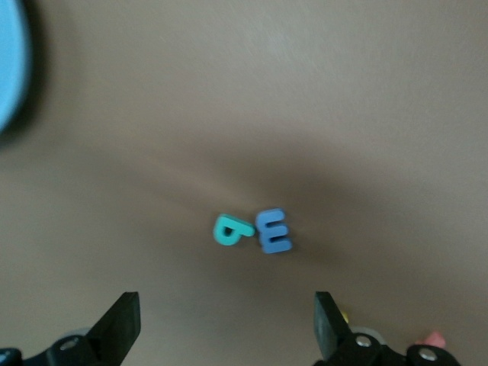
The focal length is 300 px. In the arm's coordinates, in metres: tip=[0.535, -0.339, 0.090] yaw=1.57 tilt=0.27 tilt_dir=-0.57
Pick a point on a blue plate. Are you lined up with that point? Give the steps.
Blue plate: pixel (14, 30)
Where the gripper would land: (249, 226)
Error right in the picture ≈ -0.167 m
Error up in the picture ≈ 0.154 m
Picture right, in the arm's axes = (cos(yaw), sin(yaw)) = (cos(1.57), sin(1.57)) = (0.001, 1.000)
Picture up, in the arm's axes = (-sin(yaw), cos(yaw)) = (-1.000, 0.001)
Move = error right · picture right + error up · picture up = -0.167 · (0.001, 1.000) + 0.154 · (-1.000, 0.001) = (-0.154, -0.167) m
Target = tip + move = (0.535, -0.339) + (-0.154, -0.167) = (0.381, -0.506) m
Distance to move = √((-0.154)² + (-0.167)²) = 0.227 m
Lined up (within 0.02 m)? 0.227 ≥ 0.02, so no
